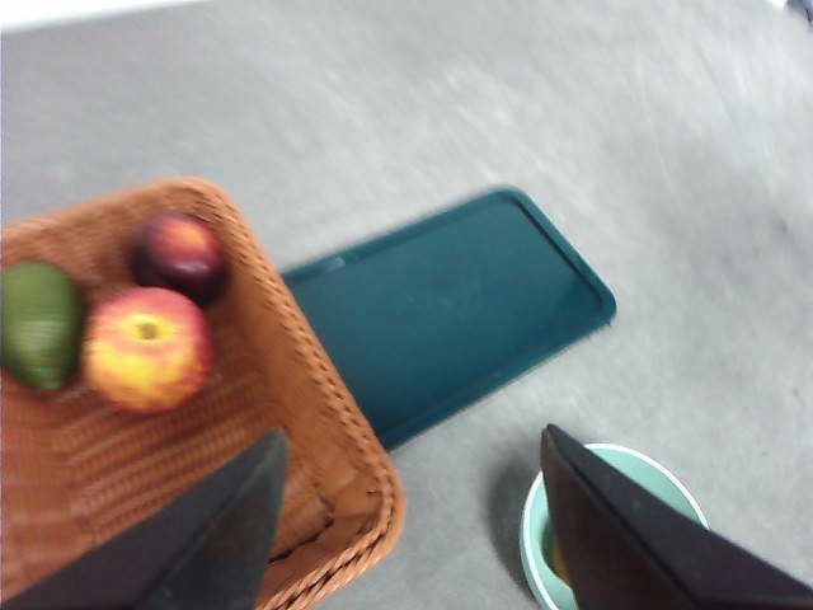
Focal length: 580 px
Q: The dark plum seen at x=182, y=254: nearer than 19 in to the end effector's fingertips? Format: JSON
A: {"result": true}
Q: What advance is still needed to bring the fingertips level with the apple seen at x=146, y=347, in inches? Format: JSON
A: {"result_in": 7.7}
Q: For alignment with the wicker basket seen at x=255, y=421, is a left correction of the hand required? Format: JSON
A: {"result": true}
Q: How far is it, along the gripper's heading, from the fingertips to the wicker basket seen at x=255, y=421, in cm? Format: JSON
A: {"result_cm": 23.0}
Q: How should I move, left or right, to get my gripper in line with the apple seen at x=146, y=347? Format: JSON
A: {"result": "left"}
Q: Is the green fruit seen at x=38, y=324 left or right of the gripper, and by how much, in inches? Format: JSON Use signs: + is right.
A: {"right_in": -8.8}
